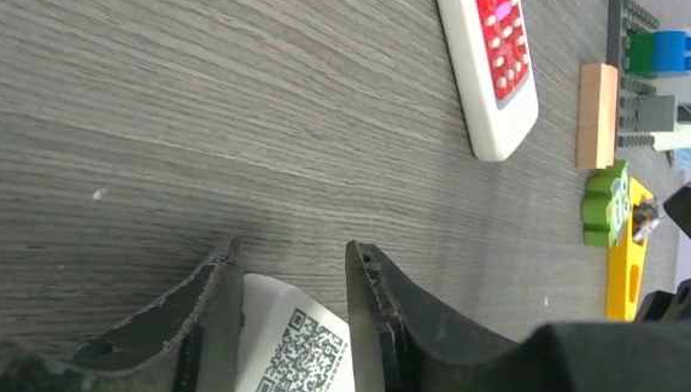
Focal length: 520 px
From the camera's viewpoint, the farther of the surface at [597, 169] and the surface at [265, 293] is the surface at [597, 169].
The surface at [625, 54] lies at roughly 440 millimeters from the camera.
The camera is separated from the surface at [509, 136] by 258 millimeters.
Of the surface at [162, 202] and the surface at [400, 186], the lower depth value goes to the surface at [162, 202].
A straight line from the surface at [501, 271] to the surface at [509, 136] would be 82 millimeters long.
The distance between the lens and the surface at [501, 271] is 298 millimeters.
The real-world distance between the surface at [400, 186] and the surface at [162, 202] is approximately 109 millimeters.
